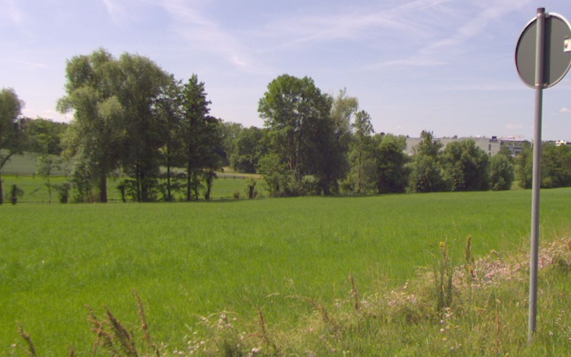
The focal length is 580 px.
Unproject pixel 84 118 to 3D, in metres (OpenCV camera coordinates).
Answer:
(-25.76, -7.42, 75.58)

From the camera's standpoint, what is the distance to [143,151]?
7730 centimetres

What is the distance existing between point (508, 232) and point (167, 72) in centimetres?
6200

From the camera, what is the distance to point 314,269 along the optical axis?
12531 mm

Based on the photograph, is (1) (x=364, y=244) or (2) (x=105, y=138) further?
(2) (x=105, y=138)

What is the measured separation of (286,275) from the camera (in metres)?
11.8

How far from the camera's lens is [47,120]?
74.1 m

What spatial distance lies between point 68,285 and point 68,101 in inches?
2647

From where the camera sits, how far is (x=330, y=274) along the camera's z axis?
477 inches

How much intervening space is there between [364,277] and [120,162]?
68576 mm

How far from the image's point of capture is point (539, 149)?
4.80m

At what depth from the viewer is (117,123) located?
7094cm

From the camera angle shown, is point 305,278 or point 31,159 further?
point 31,159

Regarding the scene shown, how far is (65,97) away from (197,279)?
67.4 metres

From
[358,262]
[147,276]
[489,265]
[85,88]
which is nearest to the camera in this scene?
[489,265]

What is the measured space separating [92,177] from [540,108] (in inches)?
2825

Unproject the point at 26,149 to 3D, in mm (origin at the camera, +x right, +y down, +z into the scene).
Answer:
(-29000, -3079, 66170)

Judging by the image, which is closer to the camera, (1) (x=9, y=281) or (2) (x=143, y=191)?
(1) (x=9, y=281)

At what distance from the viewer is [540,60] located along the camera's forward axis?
479cm

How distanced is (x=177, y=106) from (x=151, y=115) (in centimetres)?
455

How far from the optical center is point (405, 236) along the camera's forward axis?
19916 millimetres

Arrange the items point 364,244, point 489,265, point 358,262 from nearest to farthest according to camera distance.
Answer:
point 489,265
point 358,262
point 364,244

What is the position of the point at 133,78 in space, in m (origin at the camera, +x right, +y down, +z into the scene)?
(-19.24, -12.17, 74.26)
